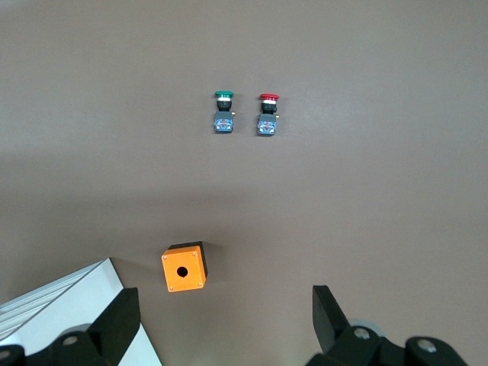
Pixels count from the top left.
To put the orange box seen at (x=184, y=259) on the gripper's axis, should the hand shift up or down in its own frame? down
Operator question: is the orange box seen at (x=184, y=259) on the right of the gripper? nope
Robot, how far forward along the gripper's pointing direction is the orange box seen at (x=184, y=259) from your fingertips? about 16.0 in
